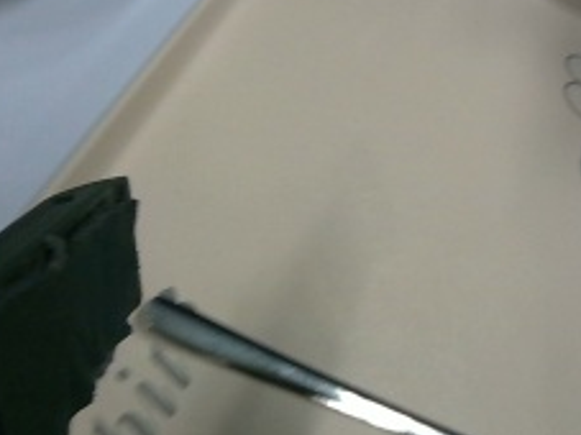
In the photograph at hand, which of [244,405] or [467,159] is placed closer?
[244,405]

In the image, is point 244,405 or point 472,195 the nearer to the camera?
point 244,405

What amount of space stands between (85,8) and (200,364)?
133 mm

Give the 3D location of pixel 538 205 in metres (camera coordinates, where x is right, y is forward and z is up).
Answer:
(0.102, 0.218, 0.005)

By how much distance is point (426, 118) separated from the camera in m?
0.22

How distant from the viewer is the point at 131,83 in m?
0.19

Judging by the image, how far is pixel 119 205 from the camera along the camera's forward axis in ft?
0.29

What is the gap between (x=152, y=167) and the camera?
177mm

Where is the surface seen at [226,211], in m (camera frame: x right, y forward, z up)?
(-0.020, 0.177, 0.002)

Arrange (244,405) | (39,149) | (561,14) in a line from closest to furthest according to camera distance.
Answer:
(244,405) < (39,149) < (561,14)

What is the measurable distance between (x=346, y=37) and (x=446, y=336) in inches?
5.08

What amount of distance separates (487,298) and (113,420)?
0.12m

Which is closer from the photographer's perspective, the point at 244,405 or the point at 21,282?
the point at 21,282

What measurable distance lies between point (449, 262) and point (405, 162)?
0.136ft

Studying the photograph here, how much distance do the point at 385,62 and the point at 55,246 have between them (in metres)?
0.18

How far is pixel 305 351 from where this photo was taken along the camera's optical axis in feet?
0.54

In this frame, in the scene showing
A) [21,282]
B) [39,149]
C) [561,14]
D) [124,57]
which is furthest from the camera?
[561,14]

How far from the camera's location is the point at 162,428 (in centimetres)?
14.4

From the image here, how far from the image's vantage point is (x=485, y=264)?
0.646 feet

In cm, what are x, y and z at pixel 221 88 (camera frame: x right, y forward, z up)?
(-2.4, 19.9, 4.6)

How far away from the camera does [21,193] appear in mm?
165

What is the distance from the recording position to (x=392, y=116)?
0.713ft

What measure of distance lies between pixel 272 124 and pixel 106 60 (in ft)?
0.20
